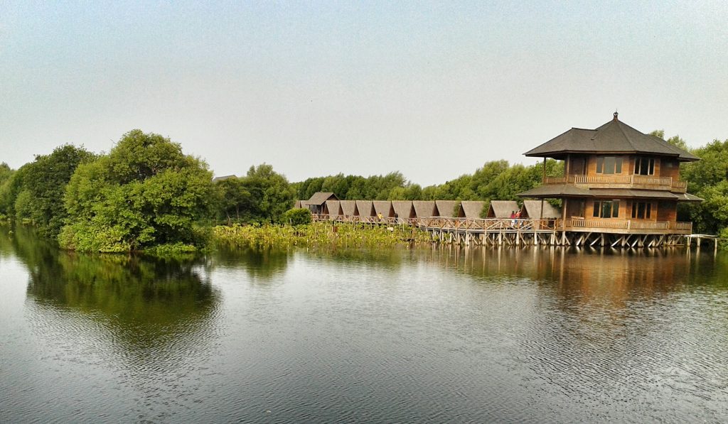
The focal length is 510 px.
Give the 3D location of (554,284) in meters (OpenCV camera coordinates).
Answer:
(7.71, 2.94, 20.89)

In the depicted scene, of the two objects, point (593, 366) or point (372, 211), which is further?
point (372, 211)

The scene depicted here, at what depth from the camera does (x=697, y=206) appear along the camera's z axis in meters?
40.7

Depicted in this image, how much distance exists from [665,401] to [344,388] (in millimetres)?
5968

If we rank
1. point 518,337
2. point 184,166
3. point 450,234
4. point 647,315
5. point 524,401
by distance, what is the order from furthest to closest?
point 450,234, point 184,166, point 647,315, point 518,337, point 524,401

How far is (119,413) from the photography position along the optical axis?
342 inches

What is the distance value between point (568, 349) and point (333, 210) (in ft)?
161

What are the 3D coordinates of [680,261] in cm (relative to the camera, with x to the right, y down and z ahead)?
(1825, 283, 2967)

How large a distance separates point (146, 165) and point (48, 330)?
21.5 meters

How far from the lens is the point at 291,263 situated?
2711cm

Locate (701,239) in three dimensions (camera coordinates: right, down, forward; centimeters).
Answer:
(2669, 219, 4075)

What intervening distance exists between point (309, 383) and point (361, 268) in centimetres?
1462

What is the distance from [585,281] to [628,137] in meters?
20.5

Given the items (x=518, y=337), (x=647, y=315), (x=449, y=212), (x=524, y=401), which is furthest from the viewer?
(x=449, y=212)

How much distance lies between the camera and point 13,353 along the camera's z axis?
1172 cm

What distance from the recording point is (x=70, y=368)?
35.1 ft

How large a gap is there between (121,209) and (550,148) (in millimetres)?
29944

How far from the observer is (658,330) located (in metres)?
14.0

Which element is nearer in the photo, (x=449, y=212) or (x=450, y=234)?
(x=450, y=234)

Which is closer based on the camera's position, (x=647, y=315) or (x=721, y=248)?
(x=647, y=315)

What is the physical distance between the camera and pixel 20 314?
50.0 feet

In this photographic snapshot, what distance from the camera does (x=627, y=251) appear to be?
34.9 meters

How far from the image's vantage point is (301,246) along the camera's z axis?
37000 mm
